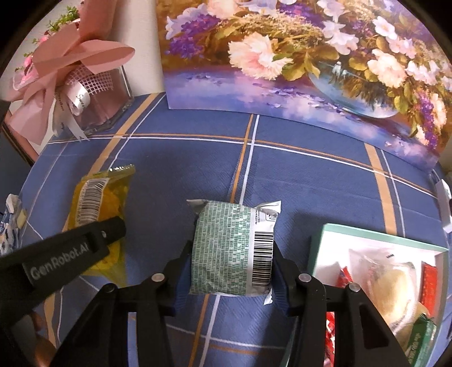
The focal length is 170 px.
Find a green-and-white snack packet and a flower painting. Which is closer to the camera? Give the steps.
Green-and-white snack packet: pixel (233, 244), depth: about 9.8 cm
Flower painting: pixel (324, 82), depth: about 17.7 cm
Depths: 9.8 < 17.7
Answer: green-and-white snack packet
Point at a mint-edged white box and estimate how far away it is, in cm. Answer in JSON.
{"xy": [332, 246], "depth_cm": 14.5}
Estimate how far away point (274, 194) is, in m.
0.181
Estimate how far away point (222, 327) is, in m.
0.120
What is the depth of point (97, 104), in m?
0.216
